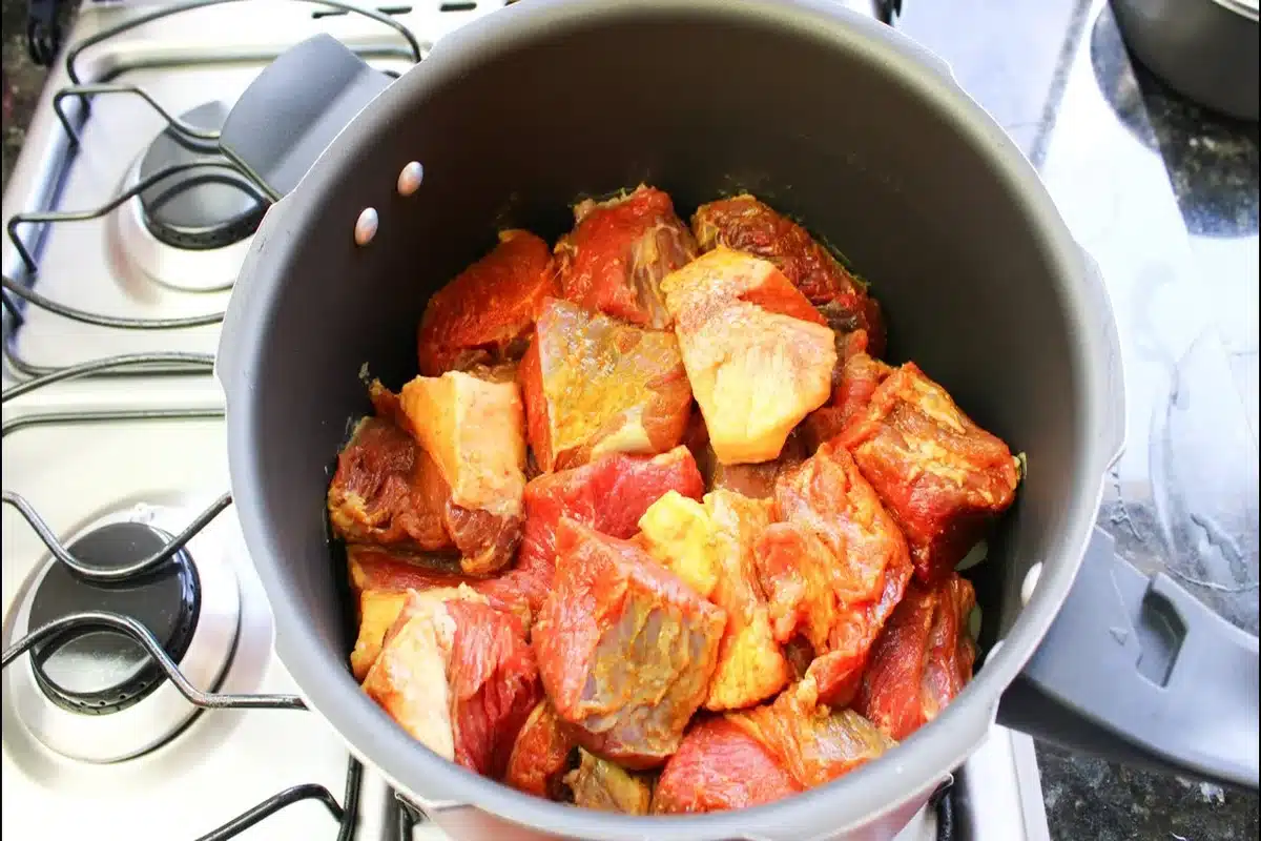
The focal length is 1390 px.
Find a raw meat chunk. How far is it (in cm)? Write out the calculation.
Pixel: (831, 567)
Endpoints: (826, 443), (839, 705)
Span in the image = √((839 − 826)² + (705 − 443)²) = 262 px
Real span ≈ 7.9 cm
Depth = focal length × real span ÷ span in the image = 1390 × 7.9 ÷ 262 = 41.9 cm
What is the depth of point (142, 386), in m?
0.492
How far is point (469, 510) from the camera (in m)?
0.442
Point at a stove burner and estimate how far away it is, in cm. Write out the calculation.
Pixel: (107, 662)
Endpoints: (49, 747), (213, 520)
Span in the image = √((213 − 49)² + (747 − 520)²) = 280 px
Real span ≈ 8.9 cm
Depth = focal length × real span ÷ span in the image = 1390 × 8.9 ÷ 280 = 44.2 cm
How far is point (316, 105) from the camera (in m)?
0.422
